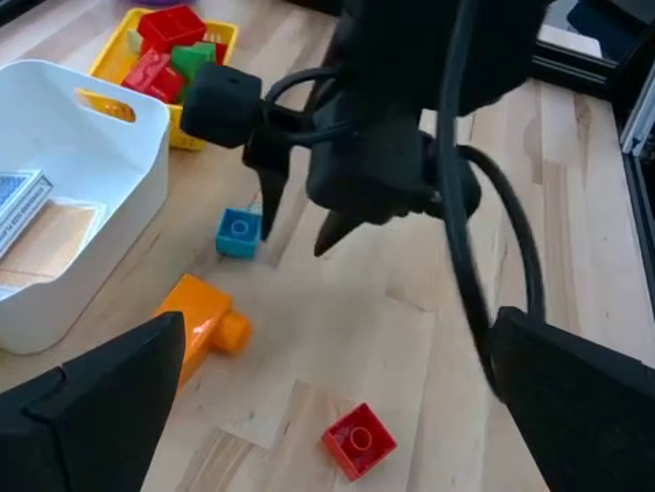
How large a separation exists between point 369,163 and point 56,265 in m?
0.228

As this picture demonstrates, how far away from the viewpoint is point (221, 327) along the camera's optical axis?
287 mm

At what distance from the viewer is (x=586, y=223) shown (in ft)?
1.504

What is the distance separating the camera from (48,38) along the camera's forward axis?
0.477 meters

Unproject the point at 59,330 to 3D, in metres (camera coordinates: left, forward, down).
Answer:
(0.176, 0.275, 0.055)

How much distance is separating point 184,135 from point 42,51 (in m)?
0.225

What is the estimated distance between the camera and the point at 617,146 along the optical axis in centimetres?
55.5

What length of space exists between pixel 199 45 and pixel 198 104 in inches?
8.69

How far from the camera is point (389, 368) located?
0.321 m

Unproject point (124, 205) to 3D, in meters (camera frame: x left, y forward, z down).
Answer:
(0.141, 0.297, -0.028)

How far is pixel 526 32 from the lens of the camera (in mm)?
162

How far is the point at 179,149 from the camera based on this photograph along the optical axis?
0.412 m

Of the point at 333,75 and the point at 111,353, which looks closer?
the point at 111,353

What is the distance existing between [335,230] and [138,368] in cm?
23.1

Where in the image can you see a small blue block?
(240,234)

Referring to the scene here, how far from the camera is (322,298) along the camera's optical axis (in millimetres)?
345

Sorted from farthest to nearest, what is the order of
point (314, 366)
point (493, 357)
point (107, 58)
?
point (107, 58)
point (314, 366)
point (493, 357)

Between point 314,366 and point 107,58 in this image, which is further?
point 107,58
